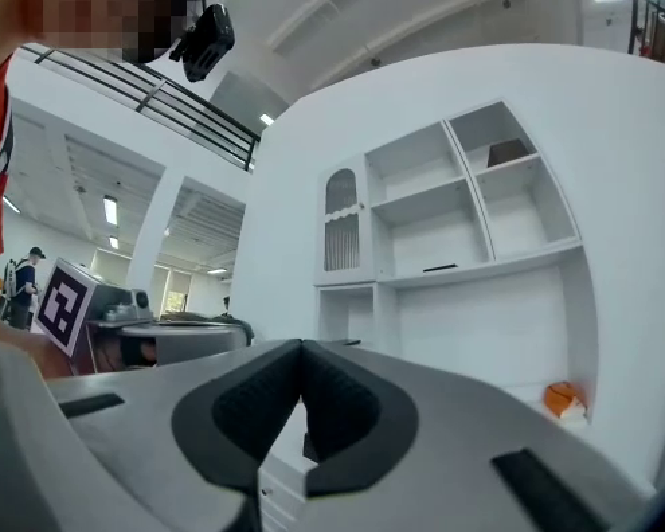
What's the distance from my viewpoint to the spot at pixel <175, 257>?
a. 14.5 ft b. 25.4 ft c. 77.3 ft d. 44.3 ft

a.

What's the depth of the spot at pixel <270, 183> in this frame?
a. 6.0 ft b. 2.7 ft c. 4.0 ft

a.

Distance of the spot at pixel <331, 69> from camera < 5 ft?
a. No b. Yes

a.

please estimate depth for the spot at pixel <294, 333>
a. 4.0 ft b. 6.4 ft

a.

